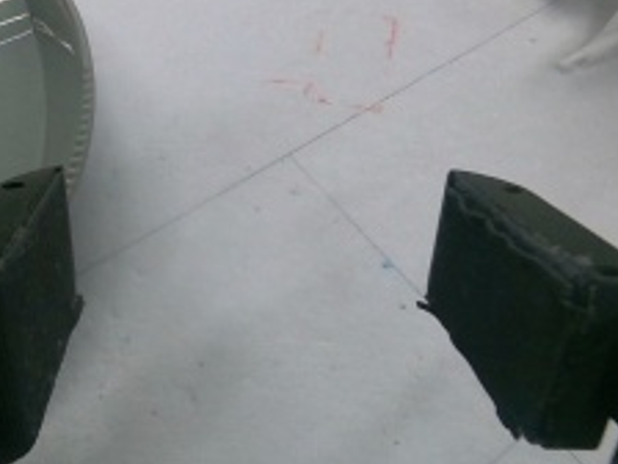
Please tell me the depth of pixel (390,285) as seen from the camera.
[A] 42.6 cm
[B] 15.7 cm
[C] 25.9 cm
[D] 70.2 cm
B
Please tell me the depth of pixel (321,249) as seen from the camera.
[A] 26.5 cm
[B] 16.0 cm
B
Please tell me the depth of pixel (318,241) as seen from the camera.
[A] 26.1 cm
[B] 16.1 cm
B
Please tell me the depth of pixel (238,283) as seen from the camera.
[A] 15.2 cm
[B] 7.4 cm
A
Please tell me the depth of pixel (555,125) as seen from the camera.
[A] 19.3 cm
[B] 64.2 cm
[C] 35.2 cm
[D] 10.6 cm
A
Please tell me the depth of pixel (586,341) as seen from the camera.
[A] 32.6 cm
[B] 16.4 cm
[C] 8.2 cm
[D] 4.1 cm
C
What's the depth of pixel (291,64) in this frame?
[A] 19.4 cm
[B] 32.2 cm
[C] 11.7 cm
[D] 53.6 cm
A
